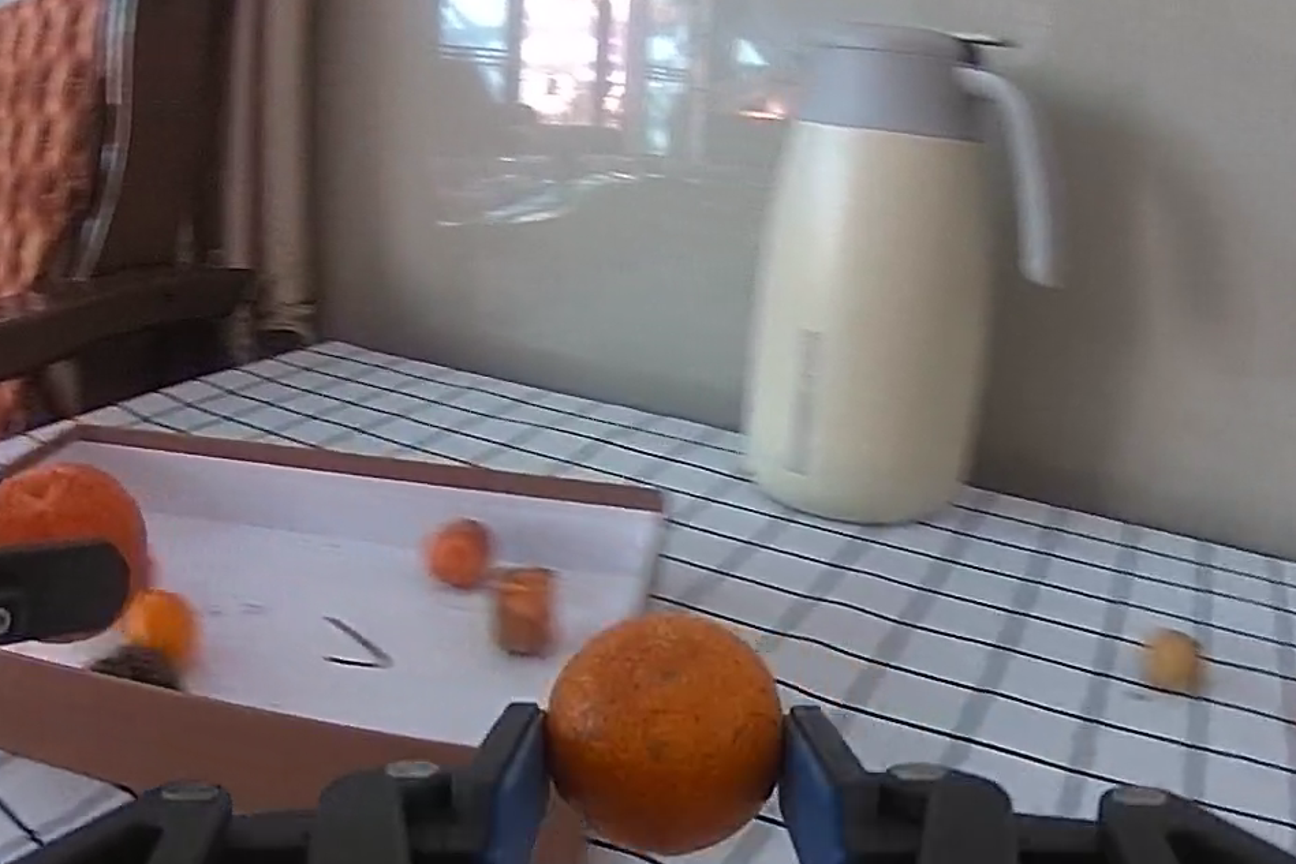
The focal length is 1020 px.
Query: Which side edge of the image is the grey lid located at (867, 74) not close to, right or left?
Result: left
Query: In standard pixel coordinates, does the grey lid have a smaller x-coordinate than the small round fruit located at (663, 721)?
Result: no
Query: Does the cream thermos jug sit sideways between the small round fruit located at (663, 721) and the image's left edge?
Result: no
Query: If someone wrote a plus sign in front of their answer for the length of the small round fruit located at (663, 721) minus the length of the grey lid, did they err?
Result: yes
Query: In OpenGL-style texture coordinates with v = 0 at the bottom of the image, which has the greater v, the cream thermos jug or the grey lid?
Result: the grey lid
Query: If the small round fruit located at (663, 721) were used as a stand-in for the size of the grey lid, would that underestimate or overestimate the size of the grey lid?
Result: underestimate
